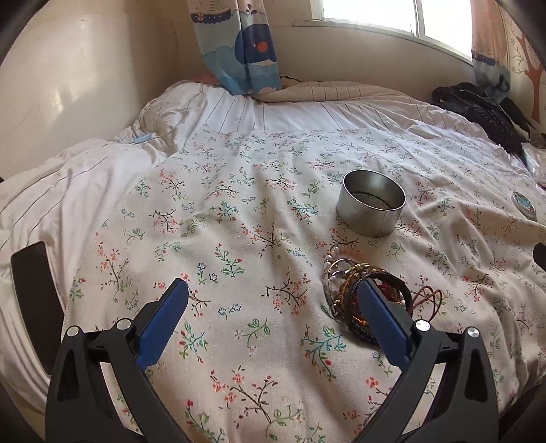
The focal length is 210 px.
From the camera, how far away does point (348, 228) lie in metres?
0.284

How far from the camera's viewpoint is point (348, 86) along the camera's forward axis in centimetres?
79.4

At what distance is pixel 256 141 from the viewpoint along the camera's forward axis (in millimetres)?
538

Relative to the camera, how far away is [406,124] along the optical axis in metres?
0.584

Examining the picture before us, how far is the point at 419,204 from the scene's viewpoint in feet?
0.980

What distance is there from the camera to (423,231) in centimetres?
25.5

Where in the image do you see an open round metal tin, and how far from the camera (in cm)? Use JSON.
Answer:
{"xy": [370, 208], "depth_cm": 24.2}

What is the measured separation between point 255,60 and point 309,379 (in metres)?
1.055

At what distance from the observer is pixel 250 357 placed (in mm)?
164

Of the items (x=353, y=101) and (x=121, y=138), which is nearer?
(x=121, y=138)

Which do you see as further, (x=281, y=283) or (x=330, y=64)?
(x=330, y=64)

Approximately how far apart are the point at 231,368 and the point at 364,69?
127.2 cm

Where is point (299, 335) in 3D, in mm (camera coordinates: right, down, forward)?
(26, 105, 174)

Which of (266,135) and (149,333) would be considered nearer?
(149,333)

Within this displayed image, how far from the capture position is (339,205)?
294mm

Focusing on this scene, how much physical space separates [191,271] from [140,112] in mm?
743

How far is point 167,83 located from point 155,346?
118.3cm

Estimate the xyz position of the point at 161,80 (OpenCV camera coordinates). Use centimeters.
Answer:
(-54.6, -70.5, 76.6)
